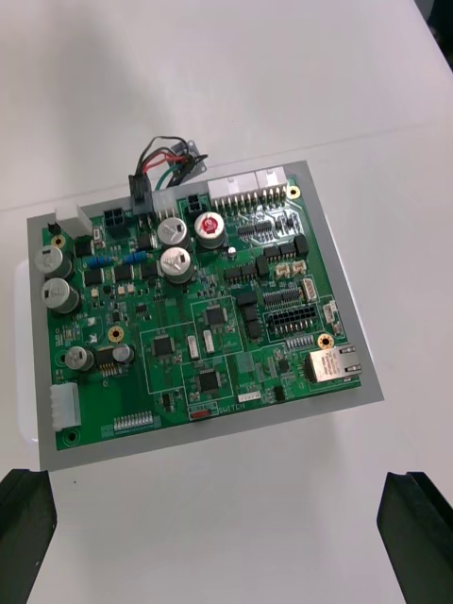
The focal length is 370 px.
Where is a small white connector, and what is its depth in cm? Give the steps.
Position in the image: (65, 401)
Endpoints: (63, 383), (67, 427)
Size in the image = √((67 - 63)² + (427 - 383)²) = 44 px
Actual size ≈ 2.4 cm
Distance from the camera = focal length · actual size / size in the image = 370 · 2.4 / 44 = 20.2 cm
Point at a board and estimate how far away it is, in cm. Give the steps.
Position in the image: (269, 349)
Endpoints: (49, 338), (329, 283)
Size in the image = √((329 - 49)² + (338 - 283)²) = 285 px
Actual size ≈ 17.2 cm
Distance from the camera = focal length · actual size / size in the image = 370 · 17.2 / 285 = 22.3 cm
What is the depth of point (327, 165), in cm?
41.3
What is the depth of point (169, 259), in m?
0.22
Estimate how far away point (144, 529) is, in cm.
31.9
